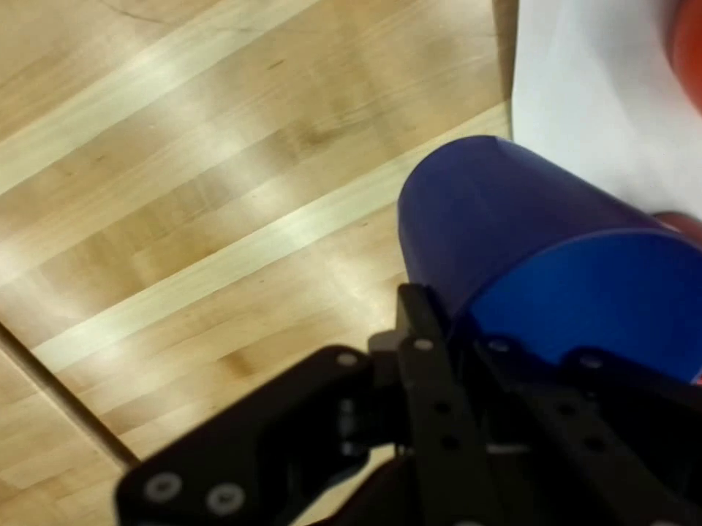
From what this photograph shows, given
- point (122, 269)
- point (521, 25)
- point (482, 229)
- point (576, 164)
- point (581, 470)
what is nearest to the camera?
point (581, 470)

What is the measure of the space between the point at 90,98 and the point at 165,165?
0.189ft

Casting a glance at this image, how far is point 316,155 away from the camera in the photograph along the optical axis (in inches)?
13.62

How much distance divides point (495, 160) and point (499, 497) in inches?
5.22

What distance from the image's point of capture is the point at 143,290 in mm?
386

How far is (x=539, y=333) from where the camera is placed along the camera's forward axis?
194 mm

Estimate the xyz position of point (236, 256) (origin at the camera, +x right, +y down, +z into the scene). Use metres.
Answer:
(-0.081, -0.005, 0.376)

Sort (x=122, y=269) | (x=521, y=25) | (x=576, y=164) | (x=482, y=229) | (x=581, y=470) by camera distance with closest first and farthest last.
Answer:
(x=581, y=470)
(x=482, y=229)
(x=521, y=25)
(x=576, y=164)
(x=122, y=269)

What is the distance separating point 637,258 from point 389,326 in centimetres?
24.8

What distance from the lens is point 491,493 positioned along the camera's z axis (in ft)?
0.245

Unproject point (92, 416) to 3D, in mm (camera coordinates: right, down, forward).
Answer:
(-217, 129, 444)

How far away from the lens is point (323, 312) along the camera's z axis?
40.1 cm

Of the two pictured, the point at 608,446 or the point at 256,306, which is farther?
the point at 256,306

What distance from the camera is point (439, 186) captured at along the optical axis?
18.7 cm

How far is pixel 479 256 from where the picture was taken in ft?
0.472

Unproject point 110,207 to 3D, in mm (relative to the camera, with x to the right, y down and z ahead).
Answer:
(-162, -37, 356)

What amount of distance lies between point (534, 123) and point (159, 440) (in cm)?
38.7

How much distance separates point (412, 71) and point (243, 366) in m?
0.252

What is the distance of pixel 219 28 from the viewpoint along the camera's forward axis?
308mm

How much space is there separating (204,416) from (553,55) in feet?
1.215

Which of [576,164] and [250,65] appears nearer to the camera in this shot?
[250,65]

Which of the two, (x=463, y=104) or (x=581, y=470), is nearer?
(x=581, y=470)

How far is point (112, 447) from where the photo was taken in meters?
0.458
